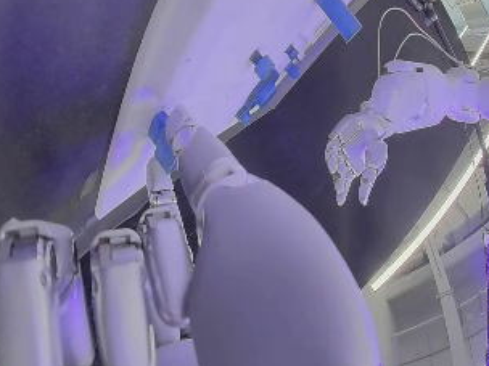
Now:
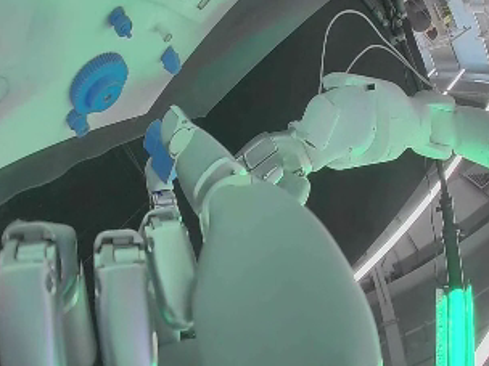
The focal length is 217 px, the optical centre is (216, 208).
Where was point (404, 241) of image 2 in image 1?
[454, 210]
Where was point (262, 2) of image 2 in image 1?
hidden
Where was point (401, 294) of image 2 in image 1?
[454, 265]
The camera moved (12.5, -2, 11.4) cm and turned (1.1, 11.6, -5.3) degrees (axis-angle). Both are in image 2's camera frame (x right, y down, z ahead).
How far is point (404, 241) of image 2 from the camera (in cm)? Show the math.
Match in image 1: (454, 210)
Lens distortion: too large to triangulate
Estimated depth ~ 262.7 cm
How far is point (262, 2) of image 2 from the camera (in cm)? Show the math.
Match in image 1: hidden, so can't triangulate
Estimated depth ~ 27.8 cm
